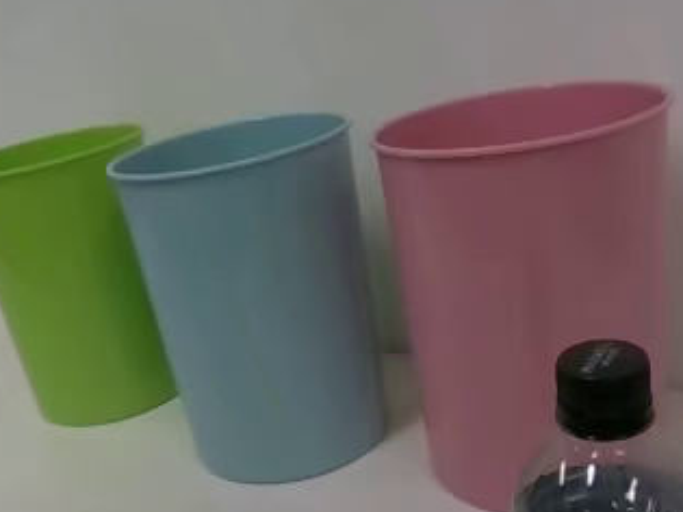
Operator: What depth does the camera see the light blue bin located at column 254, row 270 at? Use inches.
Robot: 20.6 in
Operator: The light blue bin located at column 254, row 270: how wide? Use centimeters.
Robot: 14.3 cm
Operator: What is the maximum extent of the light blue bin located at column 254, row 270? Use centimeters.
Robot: 26.0 cm
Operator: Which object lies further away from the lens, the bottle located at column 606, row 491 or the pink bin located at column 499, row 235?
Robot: The pink bin
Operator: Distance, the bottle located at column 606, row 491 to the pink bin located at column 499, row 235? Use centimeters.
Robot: 18.2 cm
